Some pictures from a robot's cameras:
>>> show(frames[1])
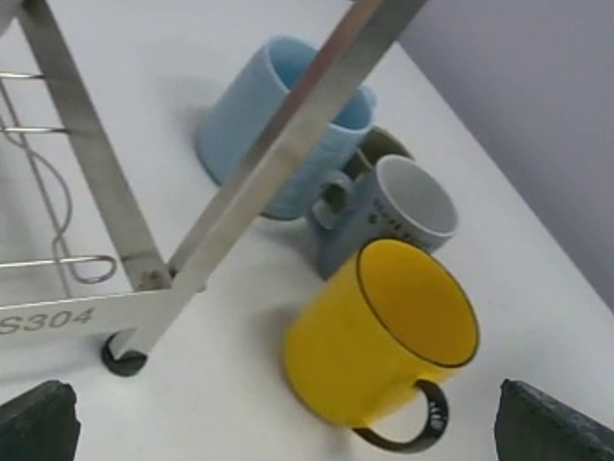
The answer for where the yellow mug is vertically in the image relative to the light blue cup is down.
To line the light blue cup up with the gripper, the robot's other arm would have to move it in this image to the right.
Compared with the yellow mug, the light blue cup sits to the left in the photo.
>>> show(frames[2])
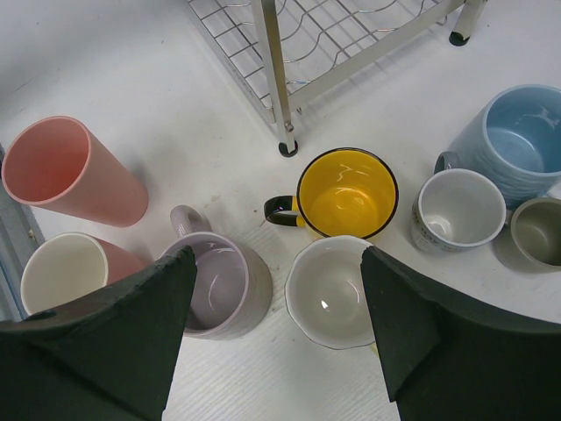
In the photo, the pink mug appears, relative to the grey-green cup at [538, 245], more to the left.
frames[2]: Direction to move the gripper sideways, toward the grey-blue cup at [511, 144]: right.
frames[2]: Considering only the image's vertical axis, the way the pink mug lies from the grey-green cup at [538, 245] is up.
